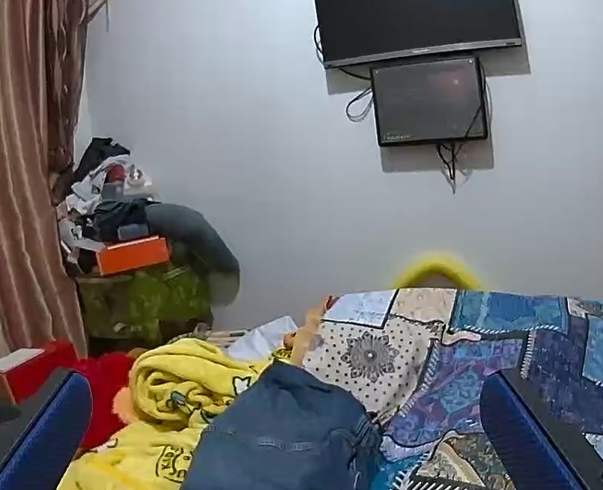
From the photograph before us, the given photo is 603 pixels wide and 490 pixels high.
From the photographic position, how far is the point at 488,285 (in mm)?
1604

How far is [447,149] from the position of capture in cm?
155.8

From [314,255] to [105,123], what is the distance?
1.278 meters

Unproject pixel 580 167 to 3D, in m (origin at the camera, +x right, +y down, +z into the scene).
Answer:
(0.963, -0.265, 1.374)

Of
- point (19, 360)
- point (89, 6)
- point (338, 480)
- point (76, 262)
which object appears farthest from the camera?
point (89, 6)

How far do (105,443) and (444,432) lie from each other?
0.548m

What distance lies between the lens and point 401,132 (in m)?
1.540

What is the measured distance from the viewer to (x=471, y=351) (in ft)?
2.612

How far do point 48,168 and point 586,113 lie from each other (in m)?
2.267

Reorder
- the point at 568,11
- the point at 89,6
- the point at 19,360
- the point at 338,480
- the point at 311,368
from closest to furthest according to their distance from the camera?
the point at 338,480
the point at 311,368
the point at 19,360
the point at 568,11
the point at 89,6

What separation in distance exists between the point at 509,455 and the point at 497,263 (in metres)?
1.626

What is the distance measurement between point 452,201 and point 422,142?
0.773 ft

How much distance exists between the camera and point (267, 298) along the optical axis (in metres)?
1.989

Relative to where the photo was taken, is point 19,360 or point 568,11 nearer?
point 19,360

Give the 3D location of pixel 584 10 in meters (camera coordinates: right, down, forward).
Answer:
(0.986, -0.805, 1.227)

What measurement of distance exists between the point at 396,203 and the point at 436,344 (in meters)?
0.908

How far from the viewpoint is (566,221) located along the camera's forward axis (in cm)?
143.6

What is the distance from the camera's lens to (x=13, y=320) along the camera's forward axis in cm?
161.7

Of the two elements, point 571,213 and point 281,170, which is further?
point 281,170

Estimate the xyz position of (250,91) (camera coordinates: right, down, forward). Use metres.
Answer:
(-0.204, -0.628, 1.811)

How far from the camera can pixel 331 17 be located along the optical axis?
1549 millimetres

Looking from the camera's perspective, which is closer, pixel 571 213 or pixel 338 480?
pixel 338 480

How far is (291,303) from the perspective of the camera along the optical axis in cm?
195.4
